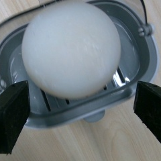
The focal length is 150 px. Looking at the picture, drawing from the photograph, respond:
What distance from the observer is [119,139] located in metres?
0.181

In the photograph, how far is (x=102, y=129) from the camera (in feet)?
0.576

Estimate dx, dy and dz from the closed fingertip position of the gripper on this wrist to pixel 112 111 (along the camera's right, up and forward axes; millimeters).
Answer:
(37, -29, 61)

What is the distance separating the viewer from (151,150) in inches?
7.46

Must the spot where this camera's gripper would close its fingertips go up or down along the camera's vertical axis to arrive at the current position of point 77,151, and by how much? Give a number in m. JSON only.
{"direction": "down", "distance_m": 0.080}

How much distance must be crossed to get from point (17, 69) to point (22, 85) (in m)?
0.044

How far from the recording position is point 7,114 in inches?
2.48

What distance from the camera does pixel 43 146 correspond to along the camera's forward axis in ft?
0.551

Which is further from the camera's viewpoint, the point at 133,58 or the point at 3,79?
the point at 133,58

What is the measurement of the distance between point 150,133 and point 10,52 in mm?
183

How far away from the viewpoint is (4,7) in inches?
5.56

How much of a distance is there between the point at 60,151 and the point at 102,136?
5.4 centimetres

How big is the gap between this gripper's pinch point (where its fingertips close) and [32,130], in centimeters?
9.0

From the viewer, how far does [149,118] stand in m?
0.086

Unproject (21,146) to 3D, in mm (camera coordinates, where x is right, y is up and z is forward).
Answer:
(-69, -77, 164)

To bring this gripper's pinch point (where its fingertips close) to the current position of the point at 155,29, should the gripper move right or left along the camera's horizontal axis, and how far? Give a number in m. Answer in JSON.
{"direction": "right", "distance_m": 0.083}

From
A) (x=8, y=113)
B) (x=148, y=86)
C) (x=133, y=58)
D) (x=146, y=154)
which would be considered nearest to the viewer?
(x=8, y=113)

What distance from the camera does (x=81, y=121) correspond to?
0.560 feet

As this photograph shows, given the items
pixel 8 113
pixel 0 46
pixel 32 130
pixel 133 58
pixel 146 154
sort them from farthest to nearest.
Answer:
1. pixel 146 154
2. pixel 32 130
3. pixel 133 58
4. pixel 0 46
5. pixel 8 113

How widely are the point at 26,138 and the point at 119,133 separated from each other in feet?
0.363

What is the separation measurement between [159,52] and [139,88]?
0.335ft

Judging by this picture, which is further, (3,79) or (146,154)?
(146,154)

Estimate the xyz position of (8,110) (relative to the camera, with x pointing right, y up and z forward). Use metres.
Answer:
(-0.033, -0.013, 0.063)

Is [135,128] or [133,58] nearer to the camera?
[133,58]

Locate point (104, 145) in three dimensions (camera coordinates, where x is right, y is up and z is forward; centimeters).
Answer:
(2.8, -7.9, 17.9)

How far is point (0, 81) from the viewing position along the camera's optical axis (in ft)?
0.324
